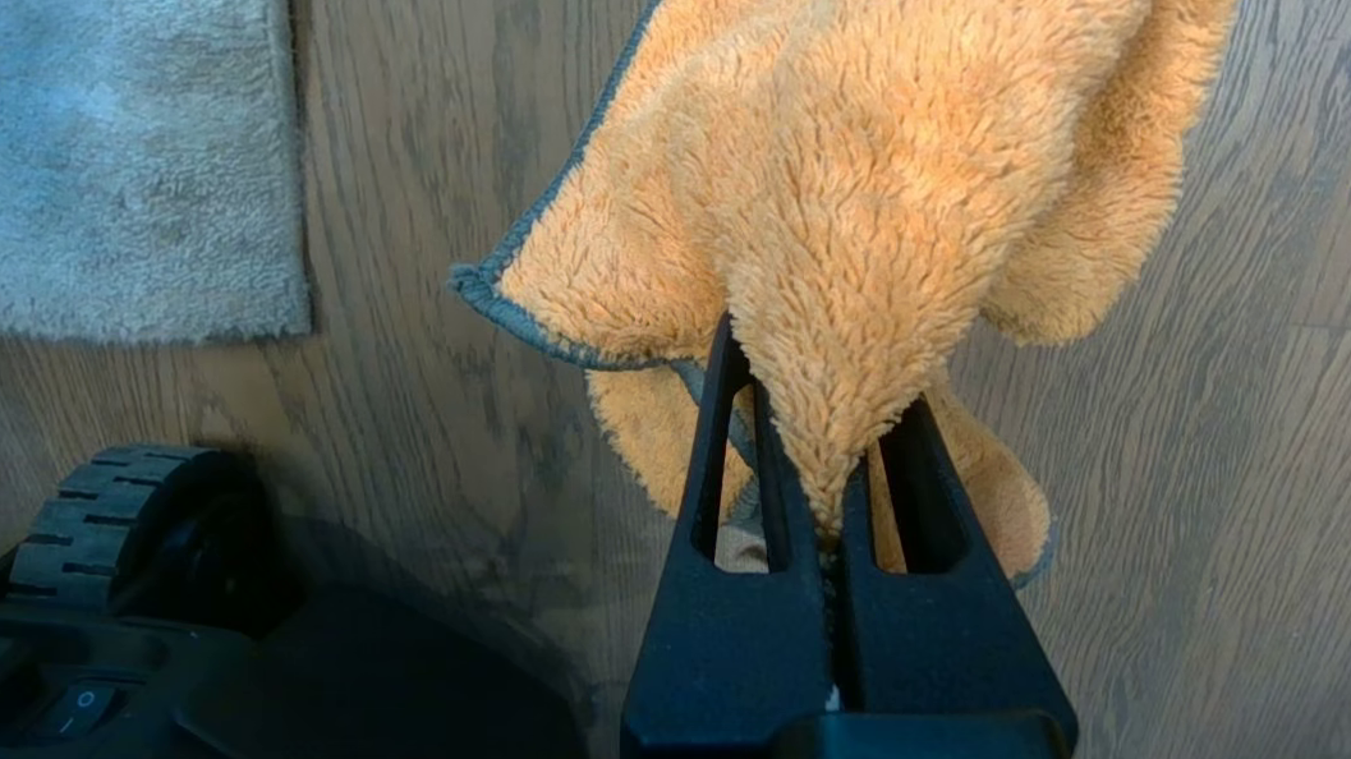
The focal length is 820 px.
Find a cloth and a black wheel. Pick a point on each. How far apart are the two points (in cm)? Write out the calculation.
Cloth: pixel (104, 72), depth ≈ 40.4 cm
Black wheel: pixel (145, 487), depth ≈ 41.7 cm
Gap in the image plane ≈ 20.9 cm
Depth gap = 41.7 - 40.4 = 1.3 cm
Straight-line distance = √(gap in the image plane² + depth gap²) = √(20.9² + 1.3²) = 20.9 cm
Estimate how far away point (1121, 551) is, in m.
0.504
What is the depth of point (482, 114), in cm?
42.1
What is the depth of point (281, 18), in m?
0.398
